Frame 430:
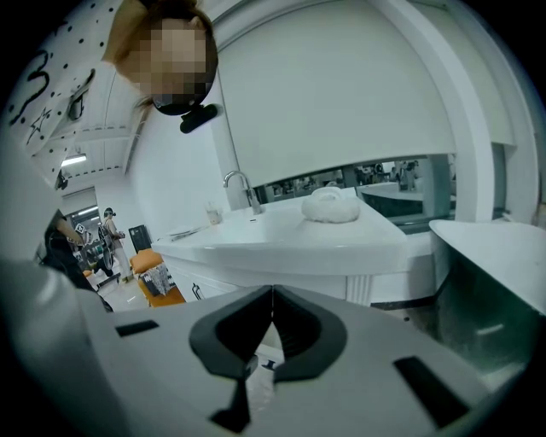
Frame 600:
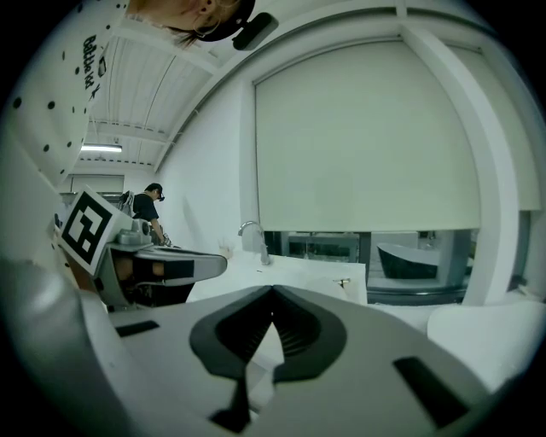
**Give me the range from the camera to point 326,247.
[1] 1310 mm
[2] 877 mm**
1

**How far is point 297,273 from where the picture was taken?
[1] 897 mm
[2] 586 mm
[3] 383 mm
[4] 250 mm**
2

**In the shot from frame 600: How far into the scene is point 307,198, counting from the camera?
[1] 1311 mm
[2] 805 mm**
2

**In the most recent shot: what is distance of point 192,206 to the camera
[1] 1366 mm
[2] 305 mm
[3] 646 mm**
1

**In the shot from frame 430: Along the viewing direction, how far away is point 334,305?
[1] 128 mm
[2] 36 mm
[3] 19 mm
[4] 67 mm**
4

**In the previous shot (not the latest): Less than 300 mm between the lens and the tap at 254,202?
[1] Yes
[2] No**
2

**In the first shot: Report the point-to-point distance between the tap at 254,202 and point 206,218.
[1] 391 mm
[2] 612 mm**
2

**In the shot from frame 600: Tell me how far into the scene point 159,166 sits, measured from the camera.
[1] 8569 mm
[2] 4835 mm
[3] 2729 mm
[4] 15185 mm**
3

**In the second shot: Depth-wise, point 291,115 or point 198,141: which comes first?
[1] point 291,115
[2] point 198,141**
1

